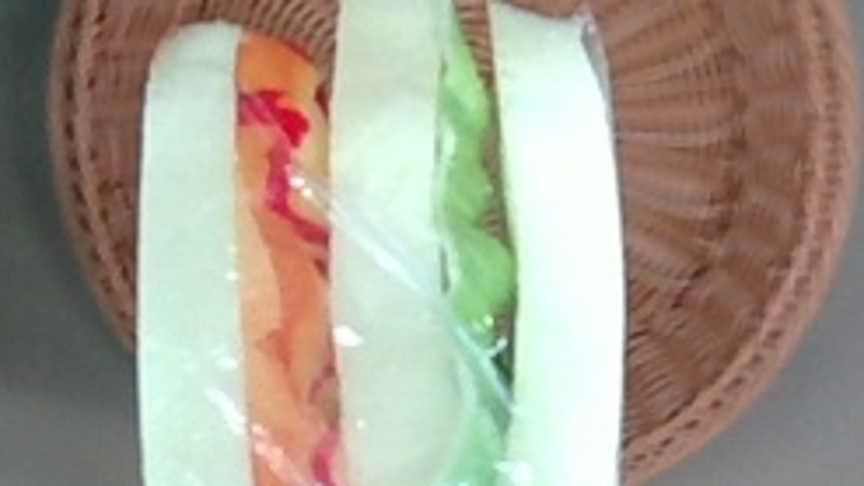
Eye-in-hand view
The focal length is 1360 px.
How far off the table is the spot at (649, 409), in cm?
Approximately 4.1 centimeters.
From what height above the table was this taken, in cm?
Approximately 53.3 centimeters.
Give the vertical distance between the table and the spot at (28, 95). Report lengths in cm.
Approximately 0.0 centimeters.
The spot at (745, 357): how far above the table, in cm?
Approximately 5.2 centimeters.
